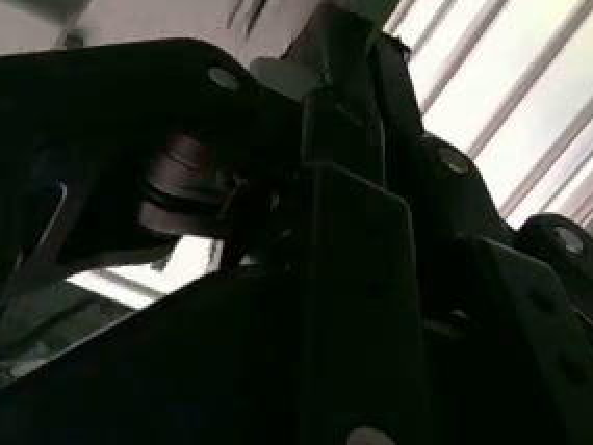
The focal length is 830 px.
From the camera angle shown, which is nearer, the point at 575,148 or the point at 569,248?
the point at 569,248

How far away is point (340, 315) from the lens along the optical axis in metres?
0.079

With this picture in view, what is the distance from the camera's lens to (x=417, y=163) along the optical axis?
0.123m

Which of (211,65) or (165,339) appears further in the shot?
(211,65)

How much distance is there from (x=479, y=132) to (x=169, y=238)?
1.185 feet

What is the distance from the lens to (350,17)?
6.07 inches

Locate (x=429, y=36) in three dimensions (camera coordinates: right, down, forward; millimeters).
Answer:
(68, -95, 414)

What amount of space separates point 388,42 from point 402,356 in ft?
0.292

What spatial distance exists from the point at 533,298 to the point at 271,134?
4.2 centimetres

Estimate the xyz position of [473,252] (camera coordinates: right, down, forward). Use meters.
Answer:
(0.021, 0.003, 0.100)

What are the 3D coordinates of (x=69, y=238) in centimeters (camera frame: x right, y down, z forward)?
(-2.7, 0.2, 10.1)

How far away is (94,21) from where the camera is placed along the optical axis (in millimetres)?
408

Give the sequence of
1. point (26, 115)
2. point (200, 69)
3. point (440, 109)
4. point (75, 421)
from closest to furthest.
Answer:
point (75, 421), point (26, 115), point (200, 69), point (440, 109)

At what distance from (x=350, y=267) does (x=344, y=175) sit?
0.053ft

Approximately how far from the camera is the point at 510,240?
4.69 inches

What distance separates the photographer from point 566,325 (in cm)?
9.2

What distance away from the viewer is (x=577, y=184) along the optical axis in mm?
468

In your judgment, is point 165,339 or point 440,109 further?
point 440,109

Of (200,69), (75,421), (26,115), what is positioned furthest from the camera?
(200,69)

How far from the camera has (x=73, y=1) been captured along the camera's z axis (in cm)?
27.6

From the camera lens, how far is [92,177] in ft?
0.320

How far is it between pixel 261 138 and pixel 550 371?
0.163 ft
